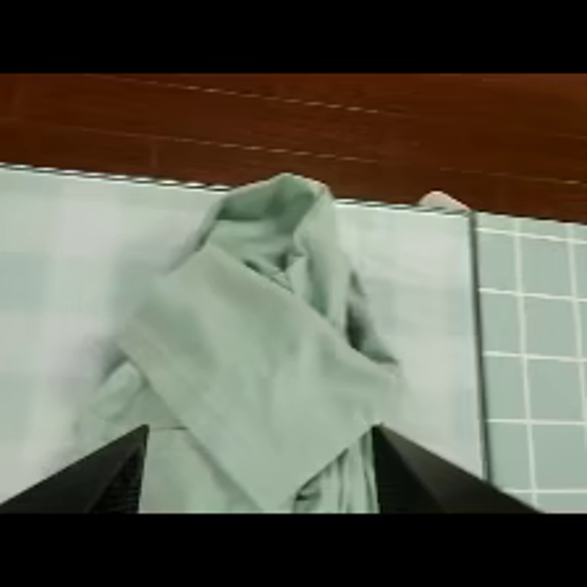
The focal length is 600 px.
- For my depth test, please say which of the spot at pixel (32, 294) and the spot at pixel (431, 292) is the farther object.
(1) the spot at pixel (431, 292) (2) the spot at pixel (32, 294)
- 1
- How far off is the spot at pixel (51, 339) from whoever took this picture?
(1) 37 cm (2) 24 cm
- 1
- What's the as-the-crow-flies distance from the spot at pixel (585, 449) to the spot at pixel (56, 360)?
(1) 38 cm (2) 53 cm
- 1
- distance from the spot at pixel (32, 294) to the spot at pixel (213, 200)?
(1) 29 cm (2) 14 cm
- 2
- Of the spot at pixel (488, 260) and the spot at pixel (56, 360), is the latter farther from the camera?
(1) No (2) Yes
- 1
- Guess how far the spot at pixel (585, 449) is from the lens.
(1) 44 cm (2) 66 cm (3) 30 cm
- 1
